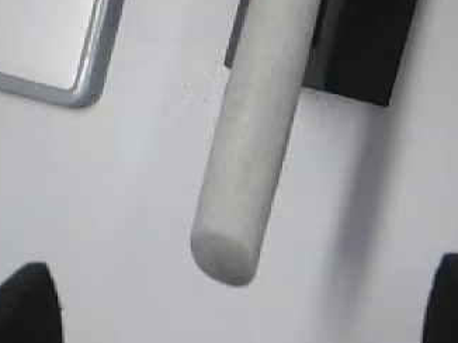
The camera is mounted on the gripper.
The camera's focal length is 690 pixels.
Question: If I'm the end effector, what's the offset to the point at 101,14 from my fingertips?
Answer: 6.3 centimetres to the left; 0.5 centimetres up; 23.1 centimetres forward

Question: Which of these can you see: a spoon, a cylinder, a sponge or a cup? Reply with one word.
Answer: Cylinder

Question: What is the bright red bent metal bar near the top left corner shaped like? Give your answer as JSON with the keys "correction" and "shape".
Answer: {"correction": "The bent metal bar is grey, not bright red.", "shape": "a frame with a rounded corner"}

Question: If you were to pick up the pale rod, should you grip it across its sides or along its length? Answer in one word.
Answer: Across

